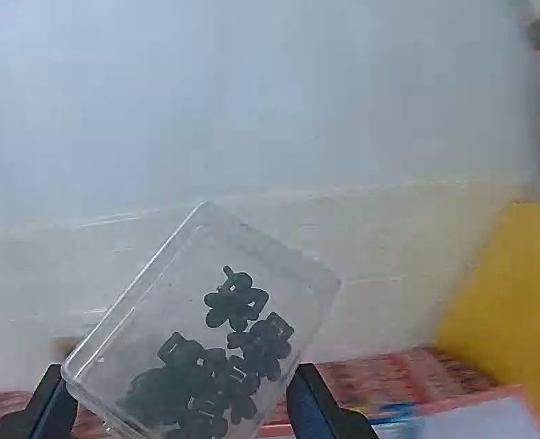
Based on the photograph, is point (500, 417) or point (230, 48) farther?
point (230, 48)

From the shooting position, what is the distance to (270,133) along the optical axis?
26.95 inches

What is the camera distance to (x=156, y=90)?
648 millimetres

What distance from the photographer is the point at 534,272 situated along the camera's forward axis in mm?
631

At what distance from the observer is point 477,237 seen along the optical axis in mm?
769

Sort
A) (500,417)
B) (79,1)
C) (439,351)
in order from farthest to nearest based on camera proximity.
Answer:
(439,351), (79,1), (500,417)

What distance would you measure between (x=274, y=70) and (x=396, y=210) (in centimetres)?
31.5

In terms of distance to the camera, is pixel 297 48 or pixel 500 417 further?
pixel 297 48

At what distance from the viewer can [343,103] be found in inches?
27.20

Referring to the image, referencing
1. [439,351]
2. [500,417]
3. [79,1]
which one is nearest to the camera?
[500,417]

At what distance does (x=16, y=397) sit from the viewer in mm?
656

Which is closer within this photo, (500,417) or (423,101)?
(500,417)

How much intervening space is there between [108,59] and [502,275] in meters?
0.77

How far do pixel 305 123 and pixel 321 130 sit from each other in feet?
0.10

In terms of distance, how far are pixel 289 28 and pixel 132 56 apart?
259mm

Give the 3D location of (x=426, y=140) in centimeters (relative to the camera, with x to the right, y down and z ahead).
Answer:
(28.4, -14.4, 72.1)

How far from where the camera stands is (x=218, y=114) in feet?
2.19

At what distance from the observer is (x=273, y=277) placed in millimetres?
116

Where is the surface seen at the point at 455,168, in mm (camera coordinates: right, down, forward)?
(349, -101, 738)

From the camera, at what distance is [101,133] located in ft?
2.13

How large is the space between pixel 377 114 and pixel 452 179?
0.615 ft

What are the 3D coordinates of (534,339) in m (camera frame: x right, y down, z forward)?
(0.439, 0.173, 0.573)

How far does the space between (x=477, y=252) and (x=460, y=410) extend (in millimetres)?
435
